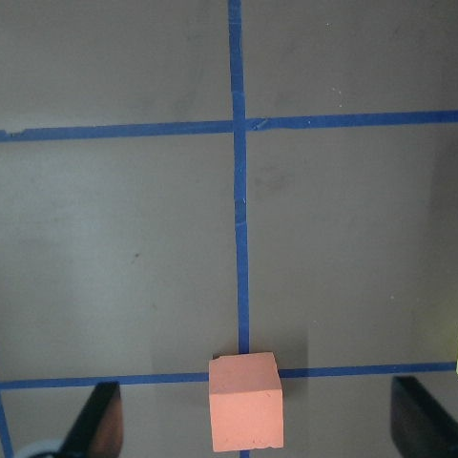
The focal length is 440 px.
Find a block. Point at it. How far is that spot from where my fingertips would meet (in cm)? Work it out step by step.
Where the fingertips would meet: at (254, 391), depth ≈ 16.0 cm
Block: at (247, 420), depth ≈ 37.6 cm
Forward = object depth - fingertip depth = 37.6 - 16.0 = 21.6 cm
Right of the fingertips ≈ 0.9 cm
Down from the fingertips ≈ 10.6 cm
Distance = √(forward² + right² + down²) = √(21.6² + 0.9² + 10.6²) = 24.1 cm
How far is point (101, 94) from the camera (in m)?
0.35
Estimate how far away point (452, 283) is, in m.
0.41
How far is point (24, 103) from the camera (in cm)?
35.5
